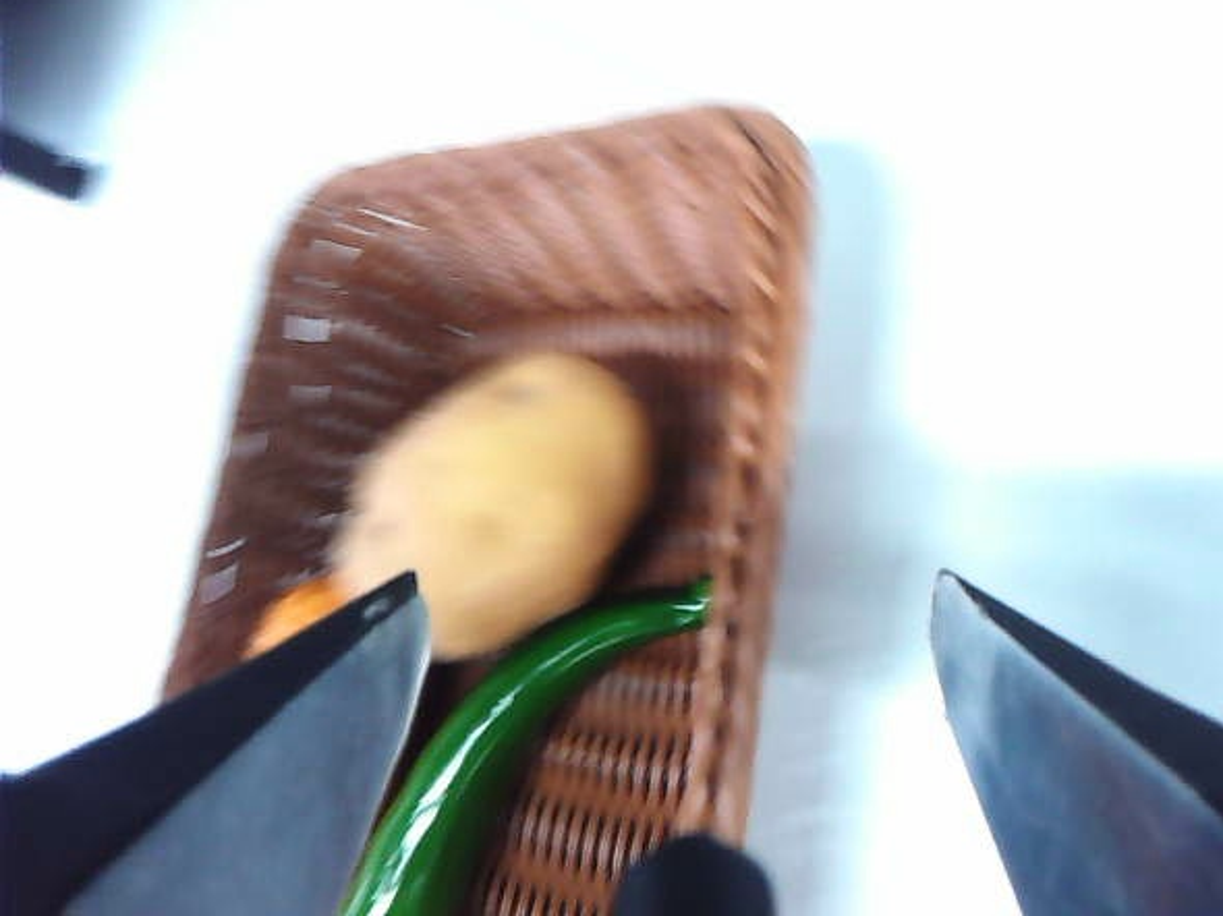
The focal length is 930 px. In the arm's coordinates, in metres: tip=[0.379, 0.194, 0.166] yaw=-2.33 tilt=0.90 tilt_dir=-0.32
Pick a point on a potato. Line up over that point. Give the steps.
Potato: at (500, 490)
Spot straight below the gripper: (920, 707)
Error right in the picture ~ -0.084 m
Error up in the picture ~ 0.048 m
Picture right, in the arm's axes = (cos(yaw), sin(yaw)) = (cos(-2.33), sin(-2.33)) = (-0.688, -0.725)
Picture up, in the arm's axes = (-sin(yaw), cos(yaw)) = (0.725, -0.688)
Move = error right * picture right + error up * picture up = -0.084 * (-0.688, -0.725) + 0.048 * (0.725, -0.688) = (0.093, 0.028) m
Target = tip + move = (0.379, 0.194) + (0.093, 0.028) = (0.472, 0.222) m
Length of the move = sqrt(0.093**2 + 0.028**2) = 0.097 m
Lined up to begin with (within 0.02 m)? 0.097 >= 0.02, so no
